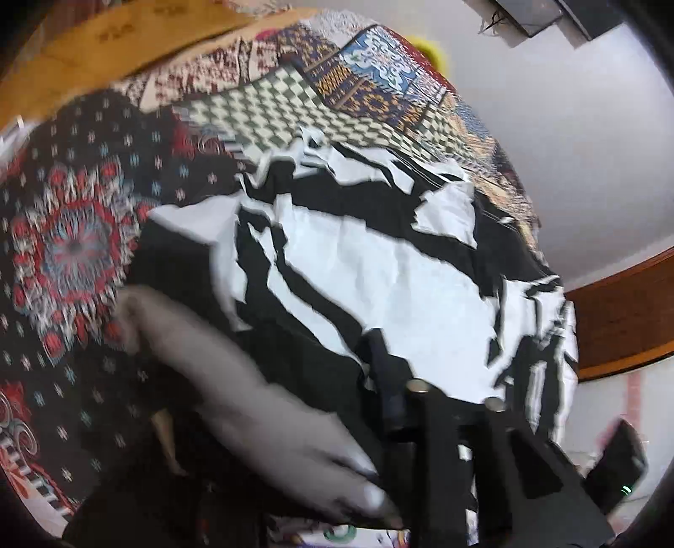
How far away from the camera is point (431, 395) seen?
71 mm

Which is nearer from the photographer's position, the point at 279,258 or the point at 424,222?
the point at 279,258

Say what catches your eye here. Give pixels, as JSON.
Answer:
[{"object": "wooden board", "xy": [623, 312]}, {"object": "wooden headboard", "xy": [105, 38]}, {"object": "bedspread", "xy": [75, 236]}]

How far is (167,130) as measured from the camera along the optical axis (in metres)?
0.130

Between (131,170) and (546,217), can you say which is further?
(546,217)

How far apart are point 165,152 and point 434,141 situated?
37.0 cm

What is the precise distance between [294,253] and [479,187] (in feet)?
1.050

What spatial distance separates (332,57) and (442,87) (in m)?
0.281

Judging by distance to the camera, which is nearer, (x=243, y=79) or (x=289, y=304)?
(x=289, y=304)

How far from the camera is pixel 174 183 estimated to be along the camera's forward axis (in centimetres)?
12.8

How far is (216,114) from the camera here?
0.578 feet

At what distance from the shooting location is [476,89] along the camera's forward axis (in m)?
0.905

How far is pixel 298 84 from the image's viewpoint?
0.868 ft

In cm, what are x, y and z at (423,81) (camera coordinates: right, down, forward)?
(17.4, -38.6, 39.4)

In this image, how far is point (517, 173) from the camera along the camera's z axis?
117.9 centimetres

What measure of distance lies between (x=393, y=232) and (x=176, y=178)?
0.139 meters

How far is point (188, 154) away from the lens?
0.452 feet

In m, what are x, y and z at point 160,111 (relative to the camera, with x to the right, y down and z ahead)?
(-0.132, -0.121, 0.131)
